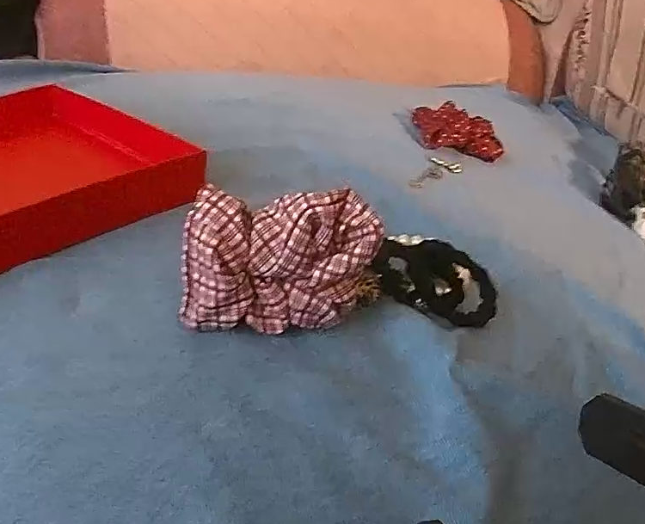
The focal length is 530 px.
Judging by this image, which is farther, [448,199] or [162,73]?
[162,73]

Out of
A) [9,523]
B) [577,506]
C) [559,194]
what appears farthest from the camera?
[559,194]

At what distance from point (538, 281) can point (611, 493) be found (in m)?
0.164

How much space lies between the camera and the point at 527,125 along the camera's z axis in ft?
2.270

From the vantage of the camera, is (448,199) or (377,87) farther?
(377,87)

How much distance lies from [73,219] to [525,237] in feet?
1.088

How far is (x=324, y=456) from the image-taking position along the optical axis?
19.7 centimetres

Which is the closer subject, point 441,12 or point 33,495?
point 33,495

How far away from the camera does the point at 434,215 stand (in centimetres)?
40.2

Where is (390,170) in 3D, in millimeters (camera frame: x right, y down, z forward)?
(61, -80, 460)

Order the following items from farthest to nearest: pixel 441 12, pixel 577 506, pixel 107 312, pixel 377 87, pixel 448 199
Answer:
1. pixel 441 12
2. pixel 377 87
3. pixel 448 199
4. pixel 107 312
5. pixel 577 506

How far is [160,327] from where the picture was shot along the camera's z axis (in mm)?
243

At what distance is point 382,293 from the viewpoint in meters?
0.293

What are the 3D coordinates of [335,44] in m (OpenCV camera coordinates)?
(0.036, -0.325, 0.747)

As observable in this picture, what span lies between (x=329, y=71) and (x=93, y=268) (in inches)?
22.92

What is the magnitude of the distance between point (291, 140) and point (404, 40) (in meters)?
0.413

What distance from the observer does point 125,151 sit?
40.7 cm

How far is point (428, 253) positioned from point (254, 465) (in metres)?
0.182

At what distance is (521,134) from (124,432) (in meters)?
0.622

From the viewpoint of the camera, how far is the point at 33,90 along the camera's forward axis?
44.3cm

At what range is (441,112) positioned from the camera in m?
0.548

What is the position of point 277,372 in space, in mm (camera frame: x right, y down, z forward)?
(-20, 49, 231)

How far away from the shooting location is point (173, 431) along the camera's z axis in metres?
0.193
